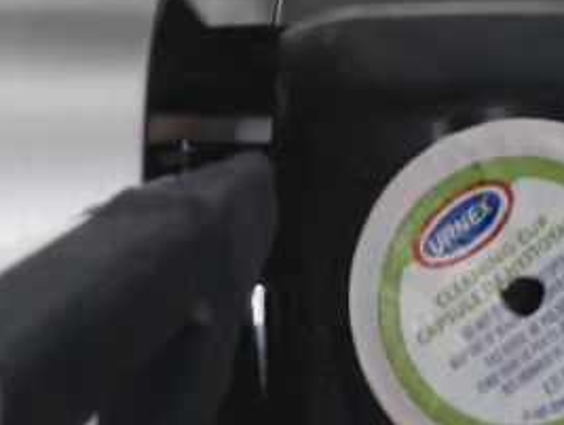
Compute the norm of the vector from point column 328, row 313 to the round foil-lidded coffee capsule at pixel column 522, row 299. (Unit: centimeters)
Around 3.1 cm
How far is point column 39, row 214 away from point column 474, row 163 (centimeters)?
Around 6.0 cm
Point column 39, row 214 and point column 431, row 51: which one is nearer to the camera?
Point column 39, row 214
